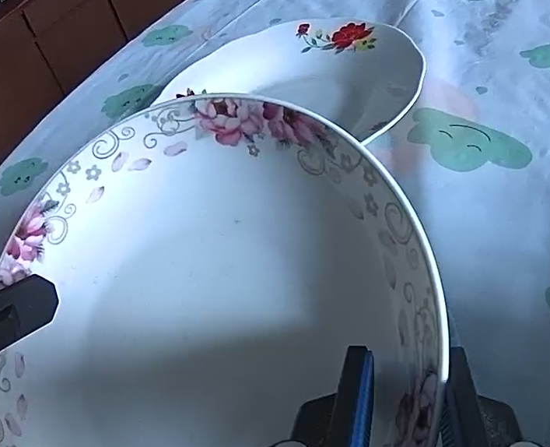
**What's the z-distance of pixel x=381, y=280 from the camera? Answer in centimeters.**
The camera is 13.7 centimeters from pixel x=381, y=280.

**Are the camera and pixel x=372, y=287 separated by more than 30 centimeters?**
No.

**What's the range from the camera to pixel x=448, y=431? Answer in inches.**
It's roughly 3.3 inches from the lens.

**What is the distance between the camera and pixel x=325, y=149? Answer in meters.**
It's about 0.152 meters away.

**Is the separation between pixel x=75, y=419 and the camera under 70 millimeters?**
No.

